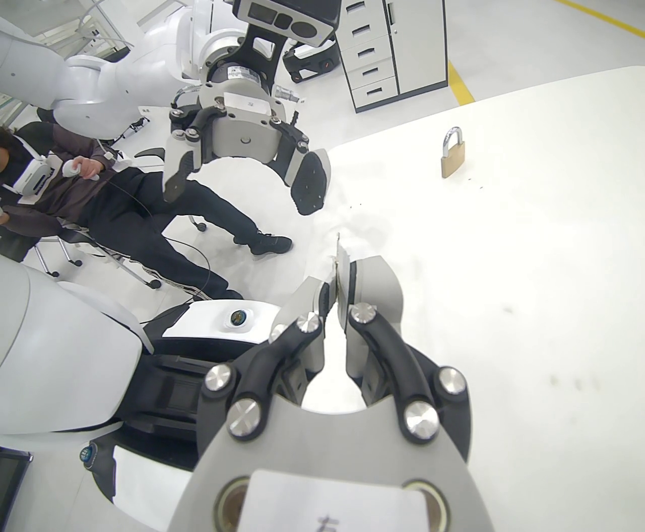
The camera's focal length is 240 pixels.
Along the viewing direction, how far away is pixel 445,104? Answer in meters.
1.829 m.

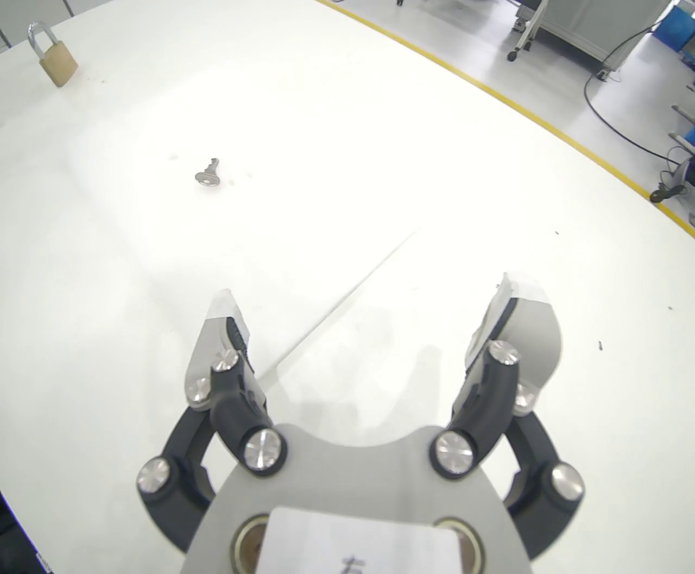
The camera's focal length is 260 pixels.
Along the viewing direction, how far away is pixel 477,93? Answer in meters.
0.336 m.

